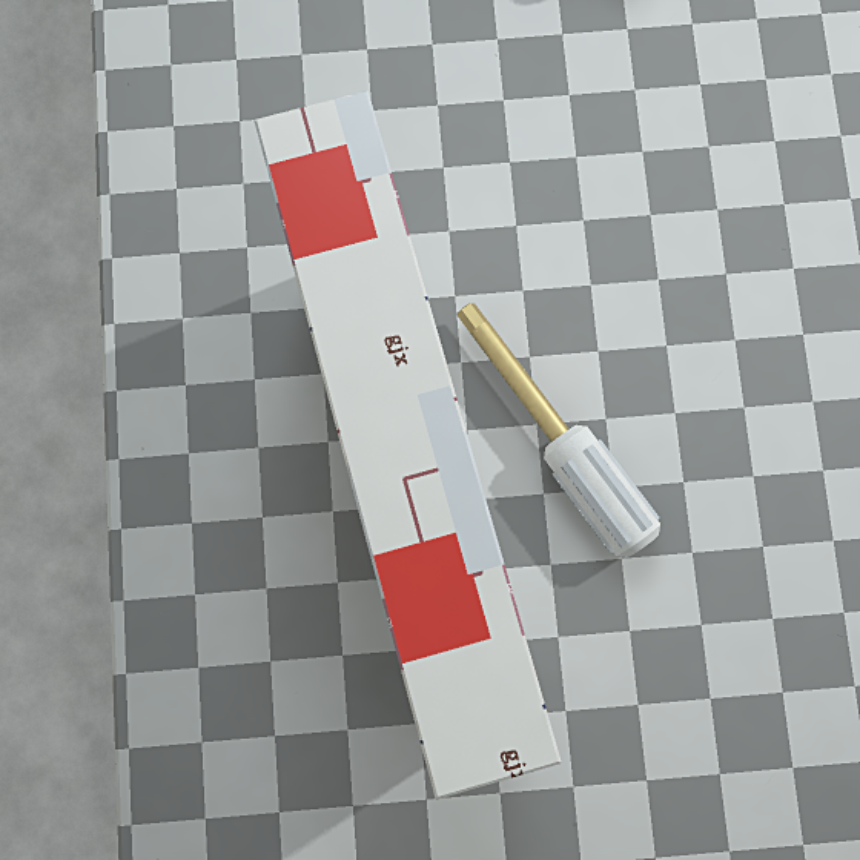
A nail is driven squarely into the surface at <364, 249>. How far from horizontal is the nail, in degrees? 90
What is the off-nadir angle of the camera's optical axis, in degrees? 9
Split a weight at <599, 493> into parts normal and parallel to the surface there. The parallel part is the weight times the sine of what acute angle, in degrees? 8
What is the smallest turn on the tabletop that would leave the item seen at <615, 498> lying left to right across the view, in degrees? 54
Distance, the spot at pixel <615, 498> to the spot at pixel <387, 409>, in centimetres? 14.1
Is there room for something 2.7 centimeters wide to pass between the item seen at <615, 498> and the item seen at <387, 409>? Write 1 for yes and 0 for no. 0
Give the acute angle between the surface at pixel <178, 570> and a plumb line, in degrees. 90
